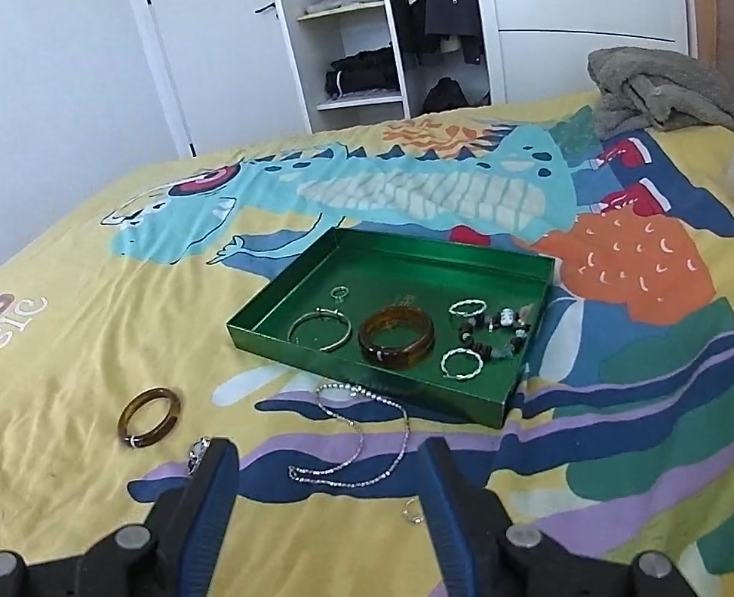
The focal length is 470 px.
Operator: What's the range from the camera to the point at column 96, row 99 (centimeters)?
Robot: 196.8 cm
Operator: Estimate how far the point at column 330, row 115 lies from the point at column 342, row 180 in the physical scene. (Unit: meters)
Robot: 1.105 m
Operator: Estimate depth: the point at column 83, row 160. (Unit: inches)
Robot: 76.8 in
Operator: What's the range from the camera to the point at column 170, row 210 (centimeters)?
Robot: 92.8 cm
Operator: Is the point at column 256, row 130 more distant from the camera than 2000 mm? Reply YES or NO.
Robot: YES
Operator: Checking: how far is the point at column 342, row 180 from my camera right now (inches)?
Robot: 33.9 in
